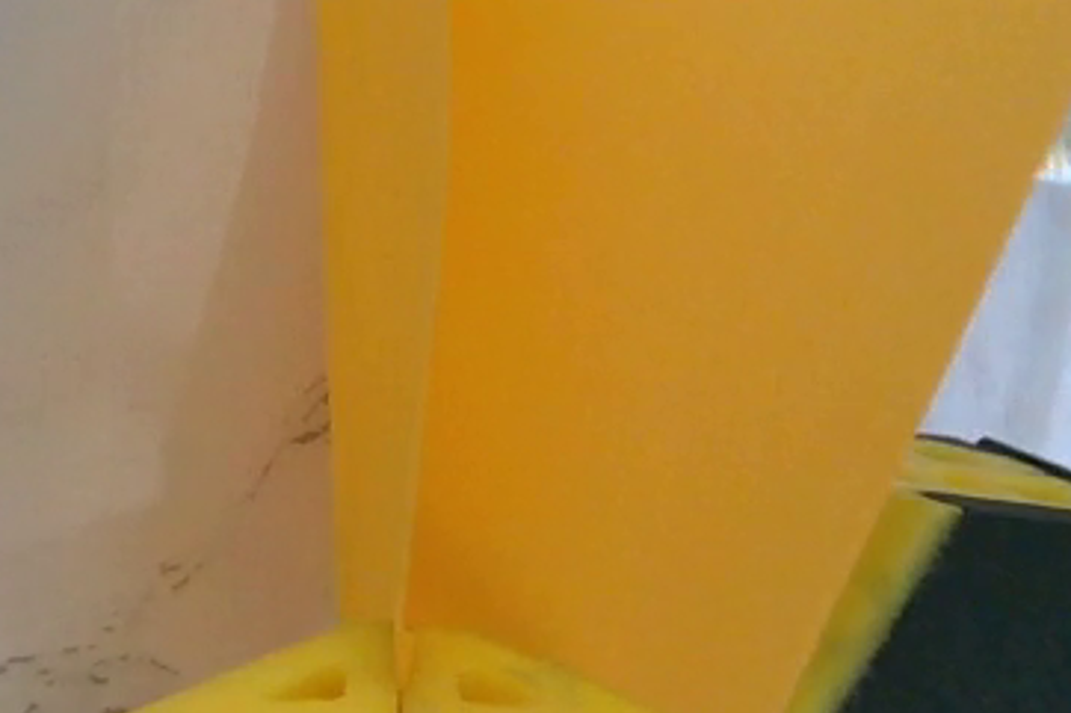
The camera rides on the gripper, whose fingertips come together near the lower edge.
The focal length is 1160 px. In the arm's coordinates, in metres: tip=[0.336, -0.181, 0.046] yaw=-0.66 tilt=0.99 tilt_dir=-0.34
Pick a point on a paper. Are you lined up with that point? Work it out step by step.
Paper: pixel (687, 217)
Where the gripper would land if lowered vertically: (94, 569)
Gap right in the image ≈ 0.039 m
Gap up in the image ≈ 0.035 m
Image right, in the arm's axes = (cos(yaw), sin(yaw)) = (cos(-0.66), sin(-0.66)) = (0.790, -0.613)
Image up, in the arm's axes = (-sin(yaw), cos(yaw)) = (0.613, 0.790)
Move = gap right · image right + gap up · image up = 0.039 · (0.790, -0.613) + 0.035 · (0.613, 0.790) = (0.052, 0.004) m
Target = tip + move = (0.336, -0.181) + (0.052, 0.004) = (0.388, -0.177) m
Distance to move = √(0.052² + 0.004²) = 0.052 m
Lined up (within 0.02 m)? 0.052 ≥ 0.02, so no
